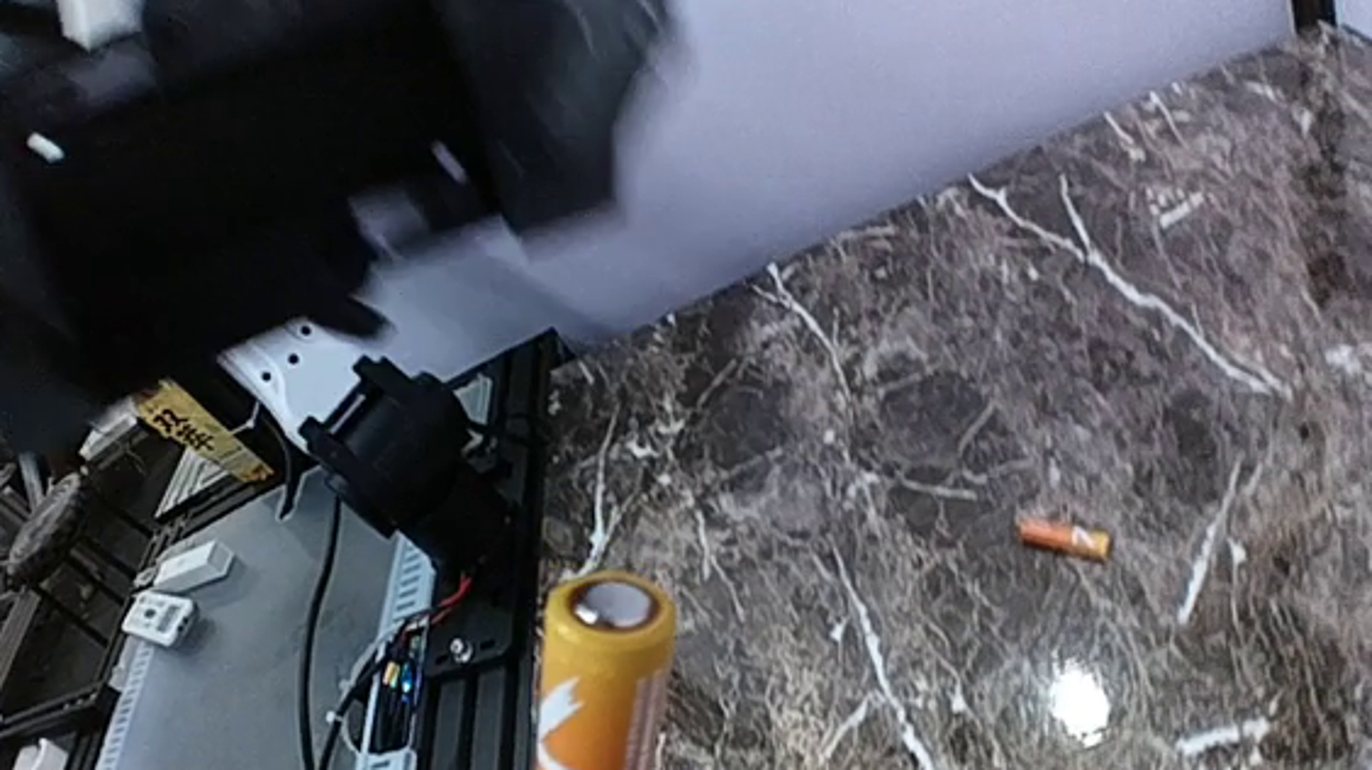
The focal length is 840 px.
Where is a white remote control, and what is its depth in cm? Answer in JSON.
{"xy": [162, 620], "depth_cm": 71.7}
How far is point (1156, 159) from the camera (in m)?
0.432
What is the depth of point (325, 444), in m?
0.450
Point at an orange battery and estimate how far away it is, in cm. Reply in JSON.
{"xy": [610, 620], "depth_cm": 6.5}
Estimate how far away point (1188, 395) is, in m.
0.330
